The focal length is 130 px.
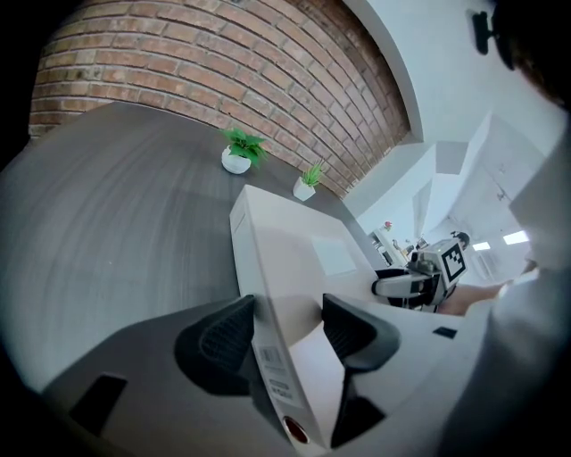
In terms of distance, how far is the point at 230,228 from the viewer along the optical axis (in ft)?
0.577

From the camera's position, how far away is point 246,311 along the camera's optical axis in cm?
7.7

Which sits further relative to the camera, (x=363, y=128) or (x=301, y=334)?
(x=363, y=128)

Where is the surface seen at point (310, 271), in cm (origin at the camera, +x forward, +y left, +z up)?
(11.3, -2.1, -3.7)

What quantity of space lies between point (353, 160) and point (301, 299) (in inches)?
33.29

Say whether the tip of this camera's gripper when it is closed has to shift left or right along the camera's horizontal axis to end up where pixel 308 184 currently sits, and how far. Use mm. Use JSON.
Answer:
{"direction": "right", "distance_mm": 55}

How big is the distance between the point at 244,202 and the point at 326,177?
0.734 meters

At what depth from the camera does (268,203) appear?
13.3cm

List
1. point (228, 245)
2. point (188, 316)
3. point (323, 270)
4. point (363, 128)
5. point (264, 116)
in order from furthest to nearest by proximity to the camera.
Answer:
point (363, 128)
point (264, 116)
point (228, 245)
point (323, 270)
point (188, 316)

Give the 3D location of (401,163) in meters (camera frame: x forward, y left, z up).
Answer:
(0.632, -0.711, 0.405)

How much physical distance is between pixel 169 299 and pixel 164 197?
127 millimetres

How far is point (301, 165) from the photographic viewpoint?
2.083 ft

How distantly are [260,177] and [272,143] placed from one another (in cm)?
28.7

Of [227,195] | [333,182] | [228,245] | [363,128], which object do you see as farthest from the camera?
[333,182]

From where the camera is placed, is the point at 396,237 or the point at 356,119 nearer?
the point at 356,119

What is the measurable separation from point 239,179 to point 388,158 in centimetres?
95.3

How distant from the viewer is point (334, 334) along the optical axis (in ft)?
0.231

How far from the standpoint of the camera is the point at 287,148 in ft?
1.794

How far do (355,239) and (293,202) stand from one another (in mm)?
446

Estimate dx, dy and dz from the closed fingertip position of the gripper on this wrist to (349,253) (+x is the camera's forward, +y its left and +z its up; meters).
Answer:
(0.055, -0.075, 0.021)

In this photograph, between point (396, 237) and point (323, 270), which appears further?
point (396, 237)

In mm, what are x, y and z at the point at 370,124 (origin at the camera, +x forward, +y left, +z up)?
(522, -438, 543)

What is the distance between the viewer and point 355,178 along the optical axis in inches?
31.80

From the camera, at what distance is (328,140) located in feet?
1.839

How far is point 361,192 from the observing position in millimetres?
820

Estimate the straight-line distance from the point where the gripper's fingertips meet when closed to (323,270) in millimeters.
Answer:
33

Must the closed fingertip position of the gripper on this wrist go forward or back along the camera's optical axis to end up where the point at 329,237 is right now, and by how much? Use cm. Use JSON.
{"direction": "forward", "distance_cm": 4.8}
